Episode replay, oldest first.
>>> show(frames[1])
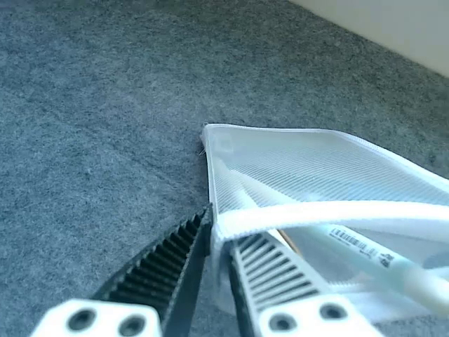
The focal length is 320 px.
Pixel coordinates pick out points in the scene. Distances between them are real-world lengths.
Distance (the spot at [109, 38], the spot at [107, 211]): 0.202m
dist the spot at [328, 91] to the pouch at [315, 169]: 0.131m
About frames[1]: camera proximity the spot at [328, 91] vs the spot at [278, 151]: the spot at [278, 151]
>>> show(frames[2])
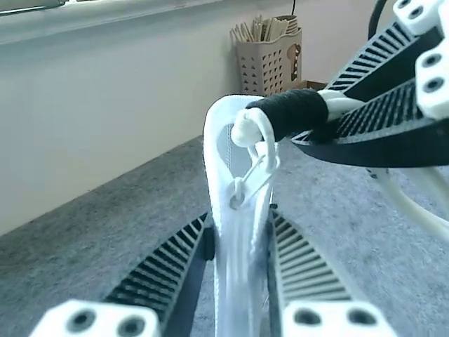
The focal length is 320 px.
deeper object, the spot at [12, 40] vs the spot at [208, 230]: the spot at [12, 40]
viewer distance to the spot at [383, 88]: 0.148m
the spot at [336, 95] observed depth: 0.148m
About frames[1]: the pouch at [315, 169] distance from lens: 0.295m
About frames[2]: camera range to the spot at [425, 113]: 0.098m
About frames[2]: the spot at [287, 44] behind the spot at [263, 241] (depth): 0.609m
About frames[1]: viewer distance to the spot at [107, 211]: 0.262m
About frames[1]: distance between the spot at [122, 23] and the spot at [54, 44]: 0.078m
